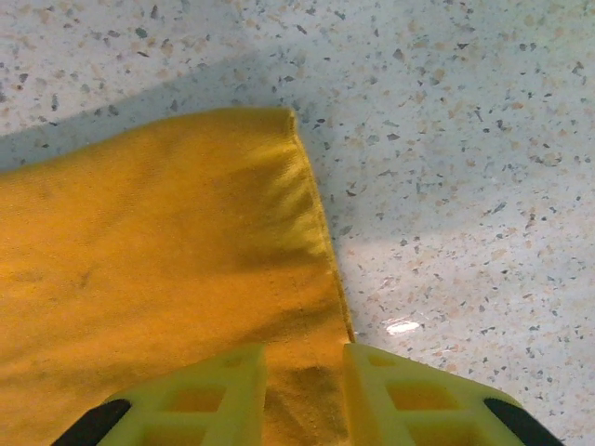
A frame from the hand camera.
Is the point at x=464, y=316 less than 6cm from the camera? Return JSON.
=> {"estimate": false}
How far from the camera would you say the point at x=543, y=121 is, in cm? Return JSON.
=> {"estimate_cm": 11.6}
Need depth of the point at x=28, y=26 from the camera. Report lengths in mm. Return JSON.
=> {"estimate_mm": 105}
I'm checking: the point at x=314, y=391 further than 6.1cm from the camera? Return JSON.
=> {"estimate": true}
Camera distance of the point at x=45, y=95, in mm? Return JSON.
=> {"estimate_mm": 110}
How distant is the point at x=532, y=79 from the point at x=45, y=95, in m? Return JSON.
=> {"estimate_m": 0.151}
